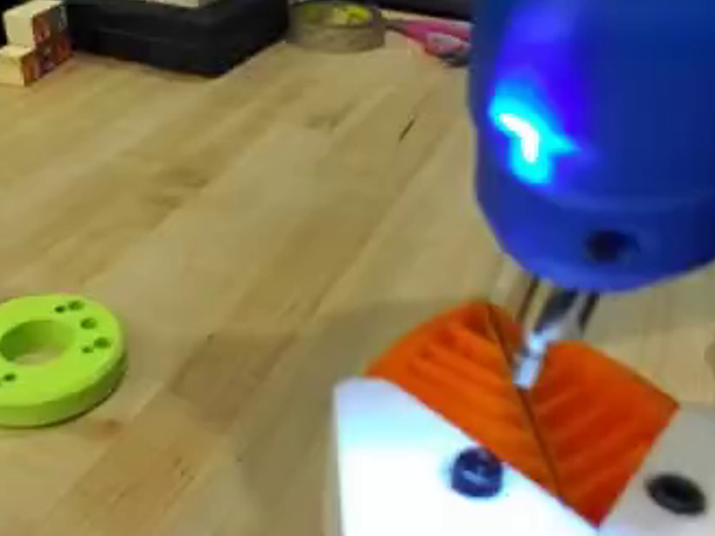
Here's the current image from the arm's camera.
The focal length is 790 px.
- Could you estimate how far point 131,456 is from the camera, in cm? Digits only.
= 36.5
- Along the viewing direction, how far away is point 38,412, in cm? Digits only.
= 36.6
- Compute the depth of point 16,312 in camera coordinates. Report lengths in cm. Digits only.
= 41.3
